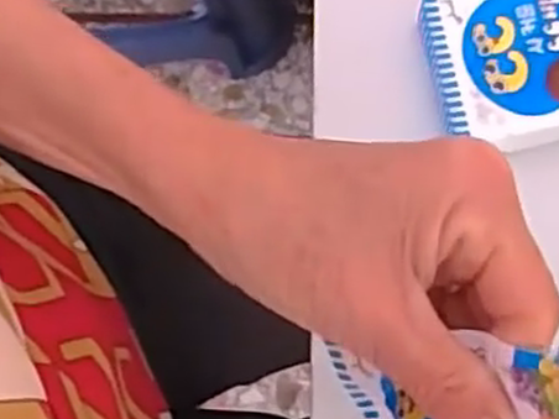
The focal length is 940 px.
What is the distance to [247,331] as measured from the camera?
591 mm

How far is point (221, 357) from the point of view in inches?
23.23

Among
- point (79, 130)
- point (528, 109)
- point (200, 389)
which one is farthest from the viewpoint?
point (200, 389)

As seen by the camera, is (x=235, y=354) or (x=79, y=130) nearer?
(x=79, y=130)

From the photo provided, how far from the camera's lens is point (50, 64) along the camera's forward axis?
0.28m

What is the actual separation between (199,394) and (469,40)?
0.30 m

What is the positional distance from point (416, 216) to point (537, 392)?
5.4cm

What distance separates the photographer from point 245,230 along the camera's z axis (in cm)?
25.7

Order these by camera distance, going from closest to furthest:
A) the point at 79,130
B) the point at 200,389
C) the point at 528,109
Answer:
1. the point at 79,130
2. the point at 528,109
3. the point at 200,389

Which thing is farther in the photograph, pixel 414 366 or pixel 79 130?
pixel 79 130

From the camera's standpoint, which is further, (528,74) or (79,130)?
(528,74)

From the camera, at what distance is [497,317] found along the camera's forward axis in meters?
0.26

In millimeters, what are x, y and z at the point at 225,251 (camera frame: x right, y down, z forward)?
(-15, 12, 266)

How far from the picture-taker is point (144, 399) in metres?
0.45

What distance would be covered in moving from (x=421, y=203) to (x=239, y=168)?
51 mm

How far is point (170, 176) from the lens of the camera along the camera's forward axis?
26.4cm

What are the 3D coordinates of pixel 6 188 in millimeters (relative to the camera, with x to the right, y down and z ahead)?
(-128, -10, 446)

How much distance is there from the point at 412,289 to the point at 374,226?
0.77 inches

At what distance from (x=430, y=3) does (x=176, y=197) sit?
0.609 feet

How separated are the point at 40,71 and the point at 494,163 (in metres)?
0.14

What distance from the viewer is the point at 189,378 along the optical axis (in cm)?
58.7

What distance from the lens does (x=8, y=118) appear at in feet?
0.99

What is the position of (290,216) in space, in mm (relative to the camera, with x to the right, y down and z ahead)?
(3, 2, 252)
